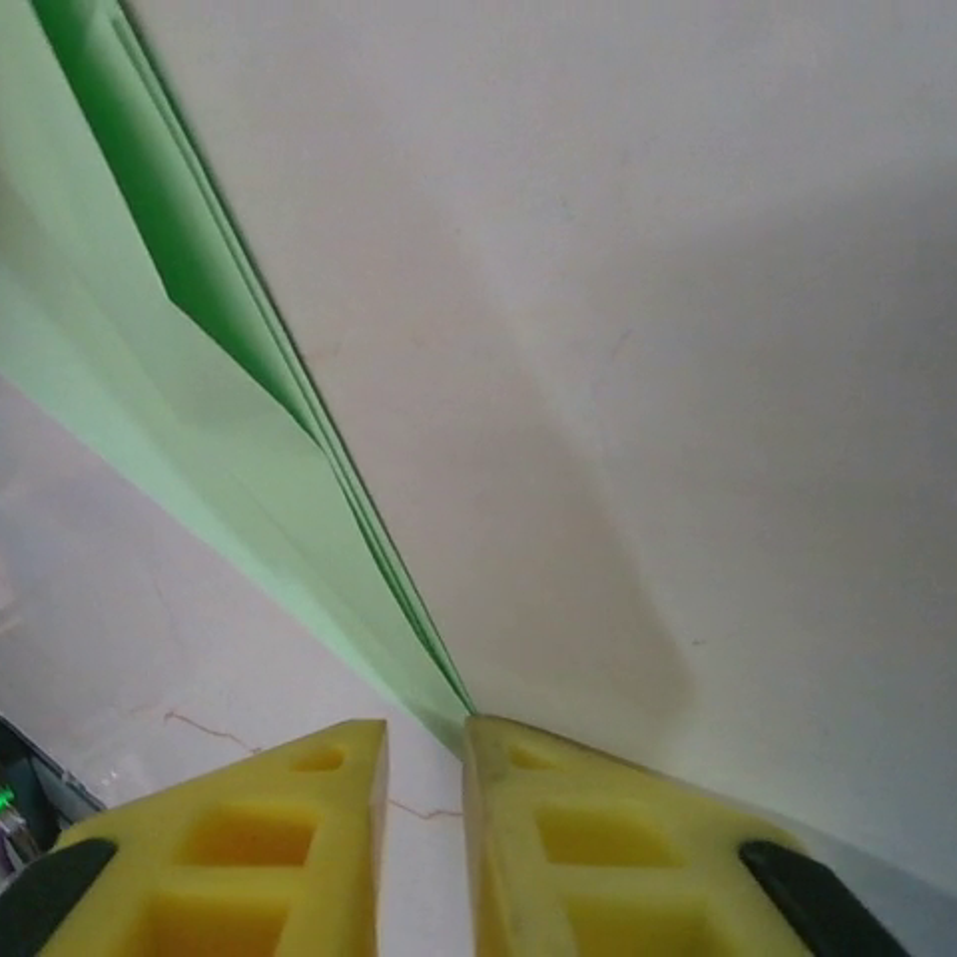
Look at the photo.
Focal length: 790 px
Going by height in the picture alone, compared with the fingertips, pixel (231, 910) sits lower.
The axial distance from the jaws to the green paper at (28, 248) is 5.5 cm.
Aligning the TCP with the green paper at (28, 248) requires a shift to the left.
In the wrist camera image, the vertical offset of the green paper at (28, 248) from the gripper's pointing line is 5.0 cm up.
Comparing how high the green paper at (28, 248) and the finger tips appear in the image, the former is higher.
